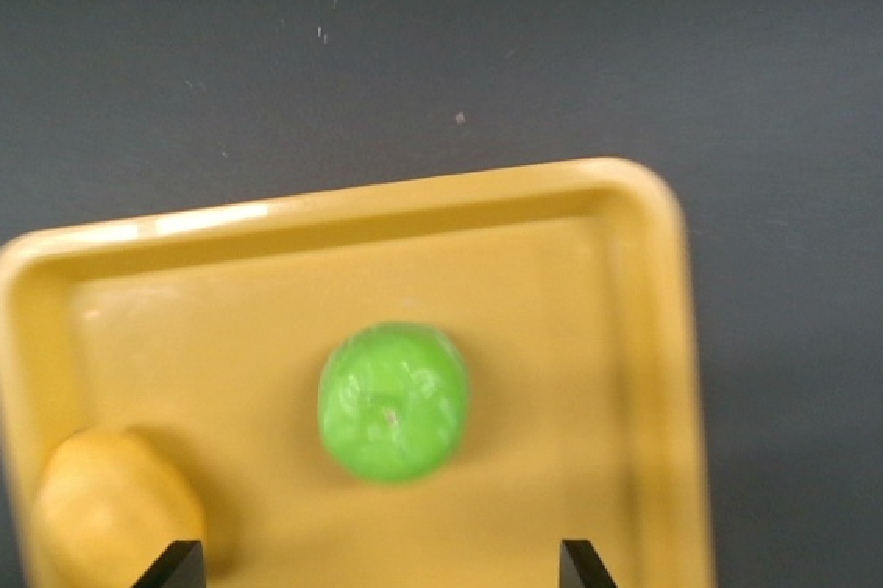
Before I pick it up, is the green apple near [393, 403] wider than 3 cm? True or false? true
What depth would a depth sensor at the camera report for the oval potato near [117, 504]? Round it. around 27 cm
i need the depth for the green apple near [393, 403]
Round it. around 25 cm
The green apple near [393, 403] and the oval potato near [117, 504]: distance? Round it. around 14 cm
